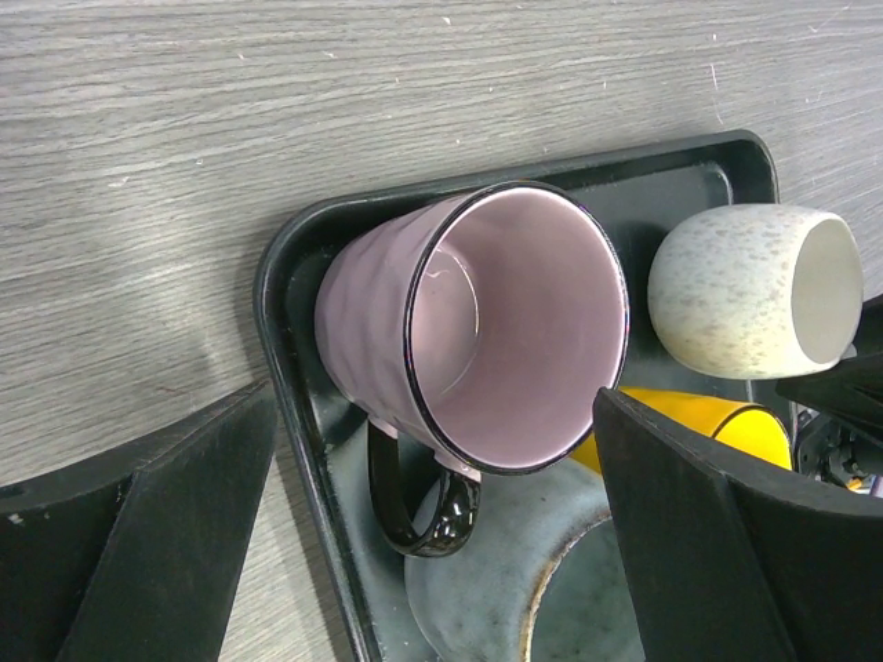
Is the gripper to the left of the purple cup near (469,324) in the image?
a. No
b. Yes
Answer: b
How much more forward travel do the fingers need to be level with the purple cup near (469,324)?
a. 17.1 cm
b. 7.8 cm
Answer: b
